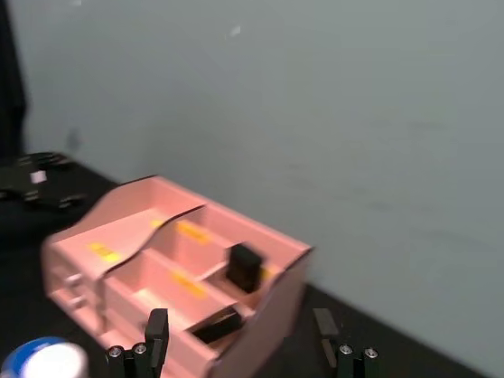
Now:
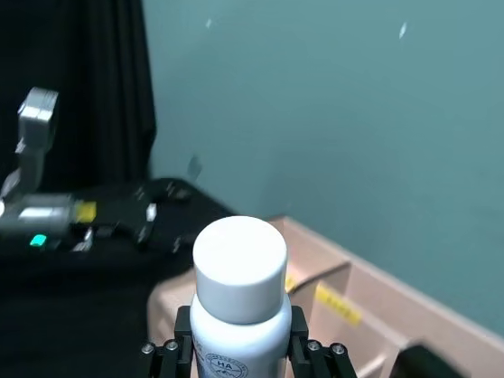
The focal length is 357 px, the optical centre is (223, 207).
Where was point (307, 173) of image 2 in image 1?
[175, 142]
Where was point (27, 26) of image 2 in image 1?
out of view
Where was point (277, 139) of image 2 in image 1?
[148, 114]
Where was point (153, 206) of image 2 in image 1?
[40, 172]
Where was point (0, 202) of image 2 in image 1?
out of view
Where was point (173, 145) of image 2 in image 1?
[48, 120]
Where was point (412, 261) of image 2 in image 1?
[253, 205]
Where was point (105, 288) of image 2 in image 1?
out of view
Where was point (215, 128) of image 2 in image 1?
[91, 104]
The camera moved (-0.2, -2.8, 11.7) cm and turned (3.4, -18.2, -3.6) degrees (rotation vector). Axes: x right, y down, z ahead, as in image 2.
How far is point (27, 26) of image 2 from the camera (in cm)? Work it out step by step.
In image 1: out of view, so can't triangulate
Estimated depth ≈ 83.8 cm
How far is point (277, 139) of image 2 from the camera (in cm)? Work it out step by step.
In image 1: (148, 114)
Lens distortion: small
Without the rotation = (148, 114) rotated by (-3.4, 18.2, 3.6) degrees = (268, 137)
Disparity in x = 268 − 277 = -9 px, too small to triangulate
Estimated depth ≈ 63.7 cm
